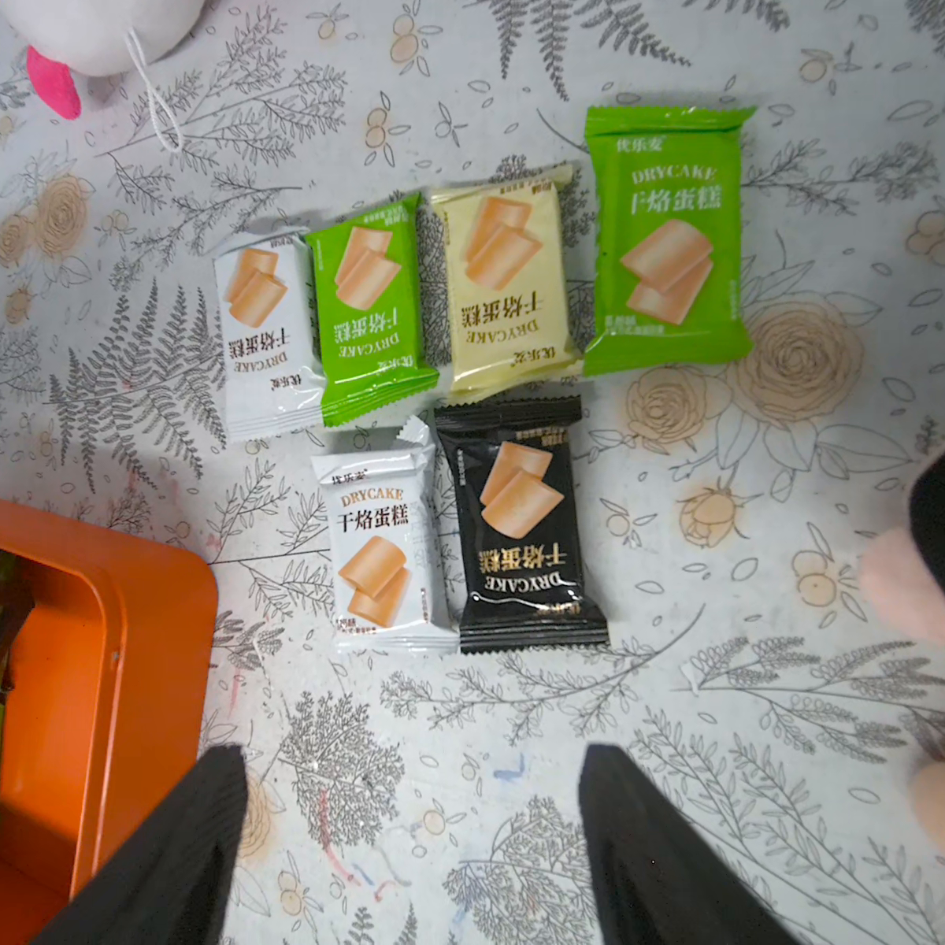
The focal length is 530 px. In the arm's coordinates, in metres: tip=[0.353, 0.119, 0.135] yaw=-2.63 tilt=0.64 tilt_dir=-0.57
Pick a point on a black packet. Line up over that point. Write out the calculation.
Black packet: pixel (527, 605)
Spot straight below the gripper: (512, 647)
Offset right in the image ≈ 0.006 m
Offset up in the image ≈ 0.015 m
Image right, in the arm's axes = (cos(yaw), sin(yaw)) = (cos(-2.63), sin(-2.63)) = (-0.872, -0.490)
Image up, in the arm's axes = (-sin(yaw), cos(yaw)) = (0.490, -0.872)
Move = offset right * image right + offset up * image up = 0.006 * (-0.872, -0.490) + 0.015 * (0.490, -0.872) = (0.002, -0.016) m
Target = tip + move = (0.353, 0.119) + (0.002, -0.016) = (0.355, 0.103) m
Length of the move = sqrt(0.002^2 + (-0.016)^2) = 0.016 m
Lined up already (within 0.02 m)? 0.016 < 0.02, so yes
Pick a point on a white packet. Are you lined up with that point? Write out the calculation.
White packet: pixel (390, 588)
Spot straight below the gripper: (512, 647)
Offset right in the image ≈ -0.047 m
Offset up in the image ≈ 0.018 m
Image right, in the arm's axes = (cos(yaw), sin(yaw)) = (cos(-2.63), sin(-2.63)) = (-0.872, -0.490)
Image up, in the arm's axes = (-sin(yaw), cos(yaw)) = (0.490, -0.872)
Move = offset right * image right + offset up * image up = -0.047 * (-0.872, -0.490) + 0.018 * (0.490, -0.872) = (0.050, 0.007) m
Target = tip + move = (0.353, 0.119) + (0.050, 0.007) = (0.403, 0.126) m
Length of the move = sqrt(0.050^2 + 0.007^2) = 0.050 m
Lined up (within 0.02 m)? 0.050 >= 0.02, so no
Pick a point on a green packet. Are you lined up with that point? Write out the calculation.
Green packet: pixel (664, 152)
Spot straight below the gripper: (512, 647)
Offset right in the image ≈ 0.055 m
Offset up in the image ≈ 0.158 m
Image right, in the arm's axes = (cos(yaw), sin(yaw)) = (cos(-2.63), sin(-2.63)) = (-0.872, -0.490)
Image up, in the arm's axes = (-sin(yaw), cos(yaw)) = (0.490, -0.872)
Move = offset right * image right + offset up * image up = 0.055 * (-0.872, -0.490) + 0.158 * (0.490, -0.872) = (0.029, -0.165) m
Target = tip + move = (0.353, 0.119) + (0.029, -0.165) = (0.382, -0.046) m
Length of the move = sqrt(0.029^2 + (-0.165)^2) = 0.168 m
Lined up (within 0.02 m)? 0.168 >= 0.02, so no
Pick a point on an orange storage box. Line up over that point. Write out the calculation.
Orange storage box: pixel (113, 644)
Spot straight below the gripper: (512, 647)
Offset right in the image ≈ -0.148 m
Offset up in the image ≈ -0.002 m
Image right, in the arm's axes = (cos(yaw), sin(yaw)) = (cos(-2.63), sin(-2.63)) = (-0.872, -0.490)
Image up, in the arm's axes = (-sin(yaw), cos(yaw)) = (0.490, -0.872)
Move = offset right * image right + offset up * image up = -0.148 * (-0.872, -0.490) + (-0.002) * (0.490, -0.872) = (0.128, 0.074) m
Target = tip + move = (0.353, 0.119) + (0.128, 0.074) = (0.481, 0.193) m
Length of the move = sqrt(0.128^2 + 0.074^2) = 0.148 m
Lined up already (within 0.02 m)? 0.148 >= 0.02, so no
